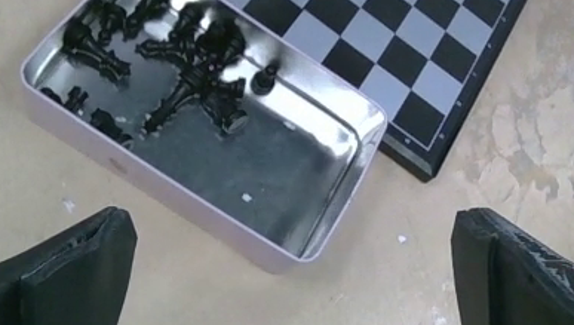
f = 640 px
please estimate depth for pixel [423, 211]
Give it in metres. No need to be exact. 0.44
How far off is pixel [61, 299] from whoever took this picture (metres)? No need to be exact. 0.11
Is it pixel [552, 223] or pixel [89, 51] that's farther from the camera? pixel [552, 223]
